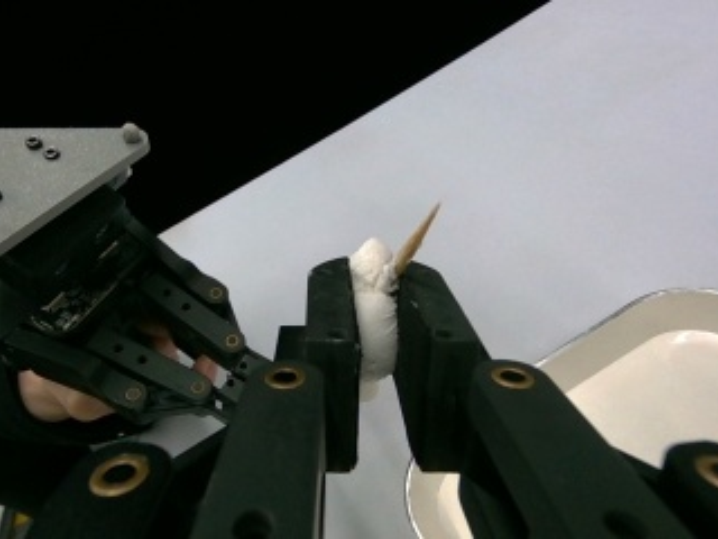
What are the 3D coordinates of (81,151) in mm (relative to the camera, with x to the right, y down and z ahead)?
(-88, -38, 149)

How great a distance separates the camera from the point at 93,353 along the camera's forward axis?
0.561 feet

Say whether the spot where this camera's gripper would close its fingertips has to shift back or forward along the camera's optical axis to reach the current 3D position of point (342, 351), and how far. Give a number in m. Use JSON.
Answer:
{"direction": "back", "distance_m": 0.037}

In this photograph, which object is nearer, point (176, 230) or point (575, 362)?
point (575, 362)

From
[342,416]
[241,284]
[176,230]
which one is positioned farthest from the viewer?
[176,230]

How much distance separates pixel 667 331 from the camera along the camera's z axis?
208mm

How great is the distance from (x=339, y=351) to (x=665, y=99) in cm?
33.4

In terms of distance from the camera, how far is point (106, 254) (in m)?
0.180

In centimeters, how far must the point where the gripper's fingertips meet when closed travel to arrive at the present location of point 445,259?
18.7

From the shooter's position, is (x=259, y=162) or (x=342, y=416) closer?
(x=342, y=416)

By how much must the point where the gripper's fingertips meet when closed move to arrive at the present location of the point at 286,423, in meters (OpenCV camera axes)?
(-0.011, 0.013, -0.053)

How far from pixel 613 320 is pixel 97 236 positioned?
20.2 cm

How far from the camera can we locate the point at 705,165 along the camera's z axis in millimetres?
268

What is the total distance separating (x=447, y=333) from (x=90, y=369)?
0.141 meters

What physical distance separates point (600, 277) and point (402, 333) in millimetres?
186

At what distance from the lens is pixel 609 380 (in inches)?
8.05

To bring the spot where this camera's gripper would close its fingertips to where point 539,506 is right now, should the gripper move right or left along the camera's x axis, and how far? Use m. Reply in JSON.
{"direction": "right", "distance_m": 0.017}

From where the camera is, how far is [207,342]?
0.608ft

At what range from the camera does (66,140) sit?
0.150m

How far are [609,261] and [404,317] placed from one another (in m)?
0.194

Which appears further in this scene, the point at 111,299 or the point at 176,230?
the point at 176,230

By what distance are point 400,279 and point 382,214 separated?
9.80 inches

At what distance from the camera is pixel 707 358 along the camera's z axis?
0.645 ft

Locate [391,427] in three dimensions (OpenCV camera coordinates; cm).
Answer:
(1.5, 7.3, 22.8)

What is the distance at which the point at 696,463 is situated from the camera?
0.056 metres

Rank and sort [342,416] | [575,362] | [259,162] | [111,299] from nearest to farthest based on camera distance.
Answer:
[342,416]
[111,299]
[575,362]
[259,162]

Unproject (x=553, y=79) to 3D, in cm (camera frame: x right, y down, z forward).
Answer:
(15.0, -14.7, 38.7)
